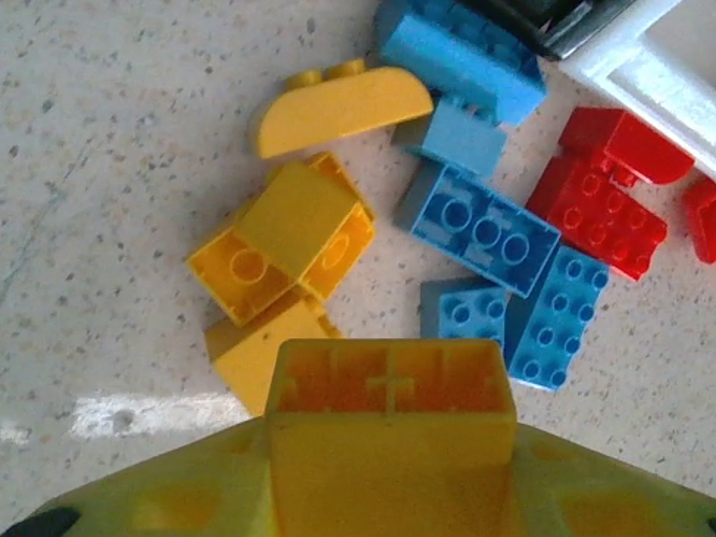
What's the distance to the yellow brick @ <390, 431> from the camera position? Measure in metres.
0.08 metres
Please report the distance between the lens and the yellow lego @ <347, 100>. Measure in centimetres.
19 centimetres
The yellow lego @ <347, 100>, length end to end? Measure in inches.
2 inches
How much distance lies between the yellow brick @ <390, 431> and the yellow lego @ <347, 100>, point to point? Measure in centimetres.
14 centimetres
